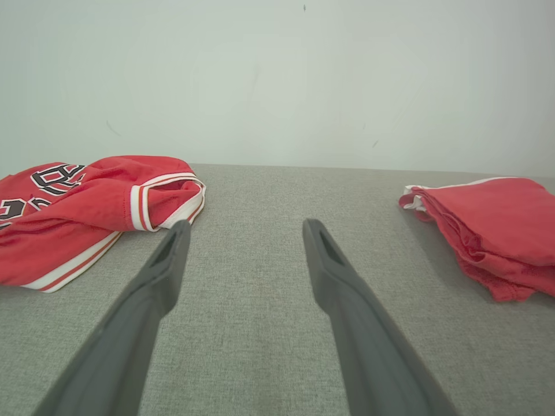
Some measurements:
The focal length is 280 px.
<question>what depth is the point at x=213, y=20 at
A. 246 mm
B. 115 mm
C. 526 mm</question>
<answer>C. 526 mm</answer>
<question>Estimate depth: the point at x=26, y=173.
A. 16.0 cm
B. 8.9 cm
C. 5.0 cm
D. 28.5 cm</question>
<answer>D. 28.5 cm</answer>
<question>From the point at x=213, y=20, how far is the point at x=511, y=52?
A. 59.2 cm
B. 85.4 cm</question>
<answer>A. 59.2 cm</answer>
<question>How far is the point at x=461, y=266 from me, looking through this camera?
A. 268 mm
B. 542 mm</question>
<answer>A. 268 mm</answer>
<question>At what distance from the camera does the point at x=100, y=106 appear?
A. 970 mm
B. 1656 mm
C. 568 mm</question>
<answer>C. 568 mm</answer>
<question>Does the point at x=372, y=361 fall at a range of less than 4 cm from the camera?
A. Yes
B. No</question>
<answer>B. No</answer>
